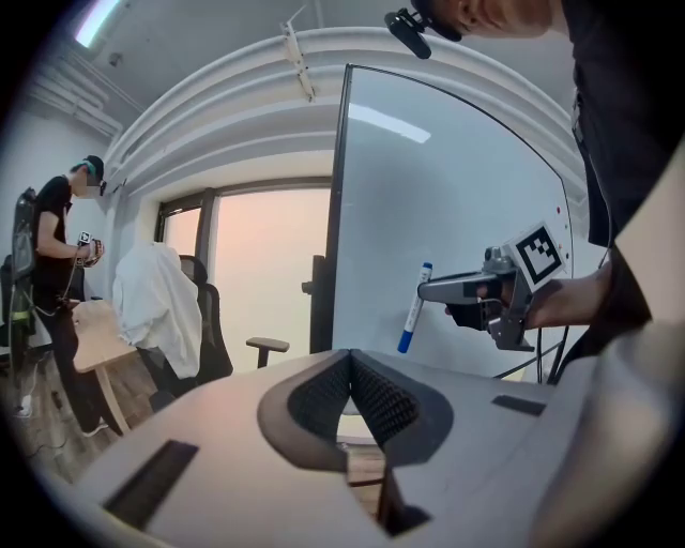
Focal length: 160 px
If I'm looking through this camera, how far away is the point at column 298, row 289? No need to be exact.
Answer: 1099 millimetres
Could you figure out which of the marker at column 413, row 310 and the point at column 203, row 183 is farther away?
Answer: The point at column 203, row 183
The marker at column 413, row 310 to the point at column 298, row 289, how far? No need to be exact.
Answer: 978 millimetres
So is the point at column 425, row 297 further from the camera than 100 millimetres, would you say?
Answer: Yes
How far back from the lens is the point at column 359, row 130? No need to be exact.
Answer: 272 millimetres
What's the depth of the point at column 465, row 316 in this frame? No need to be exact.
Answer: 216 millimetres
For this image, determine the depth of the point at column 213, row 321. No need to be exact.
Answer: 699 millimetres
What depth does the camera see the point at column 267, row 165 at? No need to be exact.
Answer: 870 millimetres
